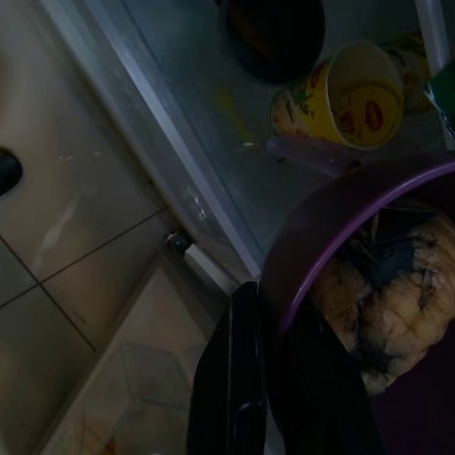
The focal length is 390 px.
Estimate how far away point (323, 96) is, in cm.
28.2
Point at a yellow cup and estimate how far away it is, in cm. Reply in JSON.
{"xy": [348, 103], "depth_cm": 33.0}
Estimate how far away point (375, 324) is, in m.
0.113
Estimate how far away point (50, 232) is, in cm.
64.9
